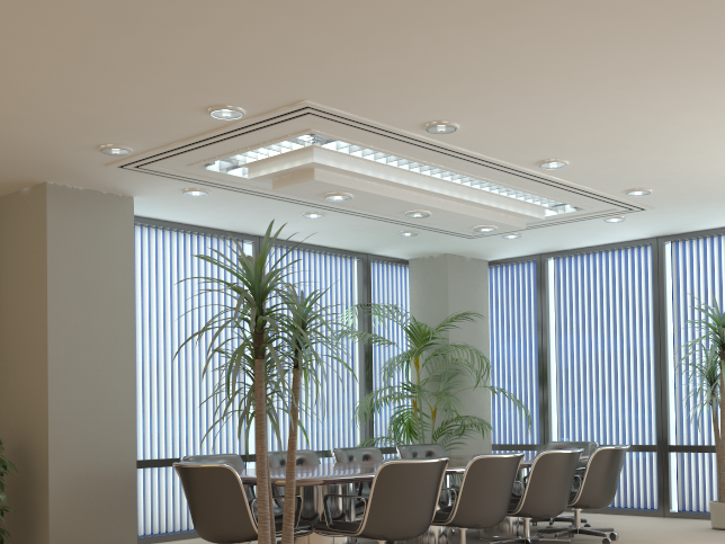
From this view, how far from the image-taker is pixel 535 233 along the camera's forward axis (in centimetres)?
1051

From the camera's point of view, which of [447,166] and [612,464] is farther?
[612,464]

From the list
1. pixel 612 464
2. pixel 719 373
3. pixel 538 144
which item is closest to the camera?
pixel 538 144

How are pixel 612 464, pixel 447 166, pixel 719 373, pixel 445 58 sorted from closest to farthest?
1. pixel 445 58
2. pixel 447 166
3. pixel 612 464
4. pixel 719 373

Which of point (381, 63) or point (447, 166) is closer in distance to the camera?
point (381, 63)

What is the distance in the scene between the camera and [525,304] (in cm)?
1206

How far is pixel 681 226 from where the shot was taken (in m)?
10.2

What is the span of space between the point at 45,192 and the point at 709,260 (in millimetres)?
6599

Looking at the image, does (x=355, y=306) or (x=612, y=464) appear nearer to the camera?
(x=612, y=464)

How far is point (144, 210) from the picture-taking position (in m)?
9.20

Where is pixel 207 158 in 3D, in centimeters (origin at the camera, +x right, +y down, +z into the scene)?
(-112, -81, 744)

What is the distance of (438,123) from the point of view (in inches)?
259

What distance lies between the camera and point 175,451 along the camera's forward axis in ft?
31.3

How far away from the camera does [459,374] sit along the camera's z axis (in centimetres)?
1162

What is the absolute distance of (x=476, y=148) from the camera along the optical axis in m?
7.20

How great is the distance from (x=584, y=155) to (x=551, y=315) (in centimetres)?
454

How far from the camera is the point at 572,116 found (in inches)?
255

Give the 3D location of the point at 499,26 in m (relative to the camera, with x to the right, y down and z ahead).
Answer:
(0.68, -1.20, 5.02)

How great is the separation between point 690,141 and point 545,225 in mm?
3034

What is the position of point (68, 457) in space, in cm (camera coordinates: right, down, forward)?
(-234, 148, 791)

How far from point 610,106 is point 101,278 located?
4377mm

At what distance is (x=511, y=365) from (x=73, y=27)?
8036mm

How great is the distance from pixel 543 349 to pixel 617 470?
11.1 feet
